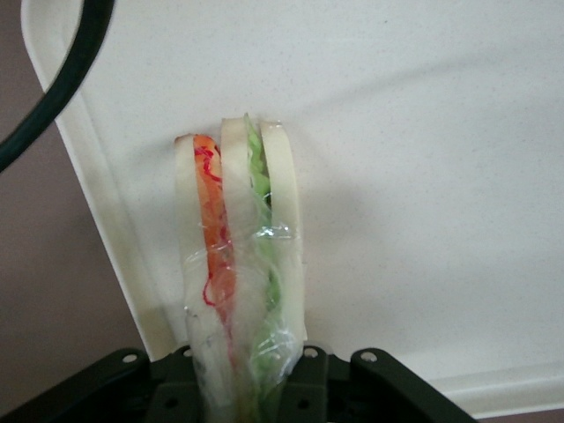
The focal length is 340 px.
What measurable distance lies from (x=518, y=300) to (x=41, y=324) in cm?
26.9

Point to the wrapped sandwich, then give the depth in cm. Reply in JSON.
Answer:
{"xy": [239, 264], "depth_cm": 11.1}

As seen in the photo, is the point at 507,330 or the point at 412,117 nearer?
the point at 412,117

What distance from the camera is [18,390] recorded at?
219mm

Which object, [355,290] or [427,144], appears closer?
[427,144]

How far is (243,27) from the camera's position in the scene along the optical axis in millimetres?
152

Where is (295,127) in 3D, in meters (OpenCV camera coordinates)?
(0.005, -0.042, 0.161)

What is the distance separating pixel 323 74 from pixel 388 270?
101 mm

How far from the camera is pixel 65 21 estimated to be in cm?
15.3

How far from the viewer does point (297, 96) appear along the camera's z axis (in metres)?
0.158

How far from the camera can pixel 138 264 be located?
0.598 feet

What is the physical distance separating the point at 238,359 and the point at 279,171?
6.6 centimetres

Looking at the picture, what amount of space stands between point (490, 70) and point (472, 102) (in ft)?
0.048

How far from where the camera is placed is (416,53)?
150 millimetres

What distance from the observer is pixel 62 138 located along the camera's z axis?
0.567 ft

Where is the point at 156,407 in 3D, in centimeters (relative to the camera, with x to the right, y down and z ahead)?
(-3.2, 4.8, 8.5)

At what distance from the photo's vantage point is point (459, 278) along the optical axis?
0.571ft

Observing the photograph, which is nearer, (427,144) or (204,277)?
(204,277)
